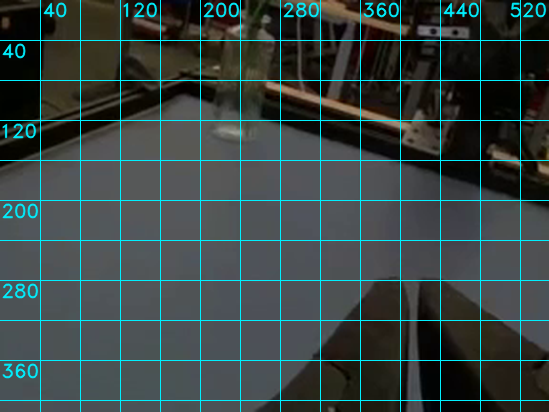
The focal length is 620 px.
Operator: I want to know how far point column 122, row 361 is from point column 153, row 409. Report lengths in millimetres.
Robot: 38
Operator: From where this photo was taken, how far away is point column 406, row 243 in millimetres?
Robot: 534
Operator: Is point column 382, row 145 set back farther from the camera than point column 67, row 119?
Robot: yes
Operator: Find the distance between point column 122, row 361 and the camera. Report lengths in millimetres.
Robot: 338
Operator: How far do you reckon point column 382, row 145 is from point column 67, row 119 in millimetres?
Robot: 350
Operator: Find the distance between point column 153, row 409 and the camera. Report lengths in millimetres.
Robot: 311
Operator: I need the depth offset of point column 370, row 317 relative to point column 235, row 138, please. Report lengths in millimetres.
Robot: -594
